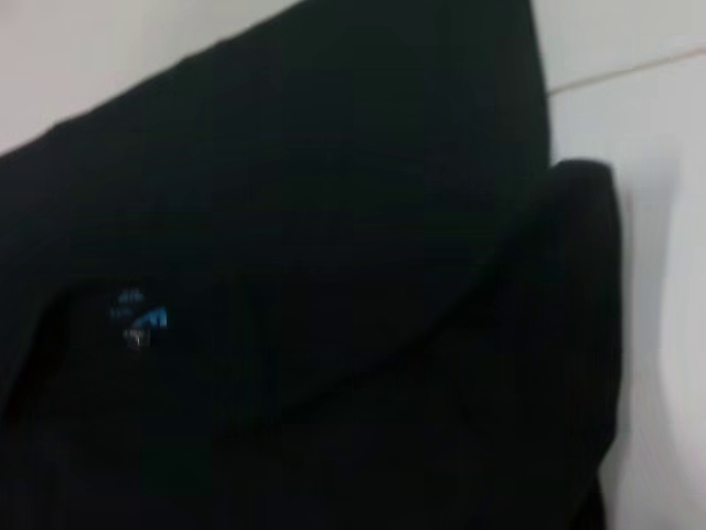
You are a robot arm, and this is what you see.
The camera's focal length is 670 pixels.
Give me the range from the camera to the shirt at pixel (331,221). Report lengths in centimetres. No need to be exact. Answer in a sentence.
The distance from the camera to the shirt at pixel (331,221) comes out to 35 centimeters.

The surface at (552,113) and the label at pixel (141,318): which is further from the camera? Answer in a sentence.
Of the surface at (552,113) and the label at pixel (141,318), the one farther from the camera is the label at pixel (141,318).

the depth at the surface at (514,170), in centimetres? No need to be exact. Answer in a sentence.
Along the camera's viewing axis, the surface at (514,170) is 30 centimeters out.

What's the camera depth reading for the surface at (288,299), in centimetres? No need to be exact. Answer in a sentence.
From the lens, the surface at (288,299) is about 33 centimeters away.

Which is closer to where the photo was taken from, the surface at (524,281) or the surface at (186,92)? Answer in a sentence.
Looking at the surface at (524,281) and the surface at (186,92), the camera sits closer to the surface at (524,281).

